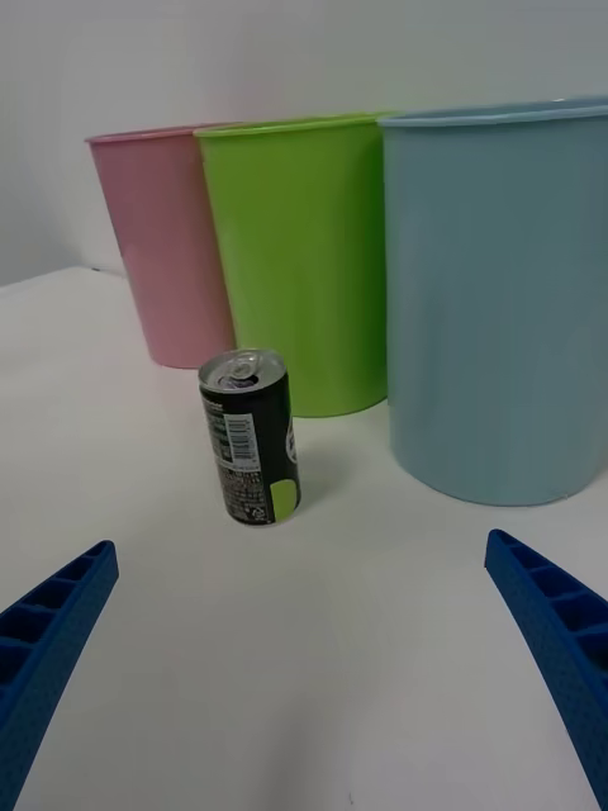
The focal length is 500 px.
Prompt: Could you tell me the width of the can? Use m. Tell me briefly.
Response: I'd put it at 0.047 m.

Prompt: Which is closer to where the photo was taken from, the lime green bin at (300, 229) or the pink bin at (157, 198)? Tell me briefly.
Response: The nearer one is the lime green bin.

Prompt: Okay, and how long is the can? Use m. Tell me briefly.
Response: 0.112 m.

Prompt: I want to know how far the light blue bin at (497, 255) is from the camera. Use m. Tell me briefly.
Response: Roughly 0.242 m from the viewpoint.

